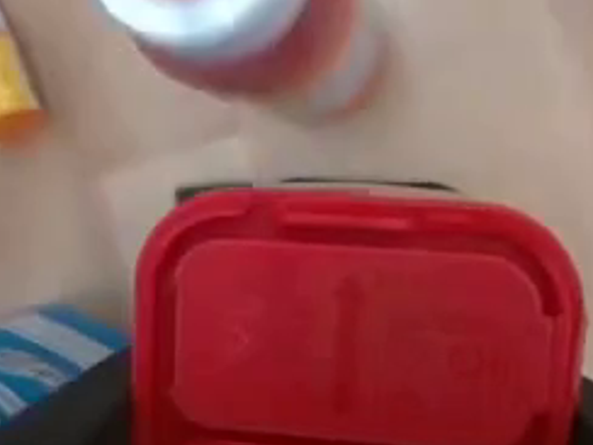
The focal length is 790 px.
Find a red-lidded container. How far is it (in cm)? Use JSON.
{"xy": [351, 436], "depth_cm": 8.4}
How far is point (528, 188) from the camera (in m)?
0.18
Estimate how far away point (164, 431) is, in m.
0.09
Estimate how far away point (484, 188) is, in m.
0.18
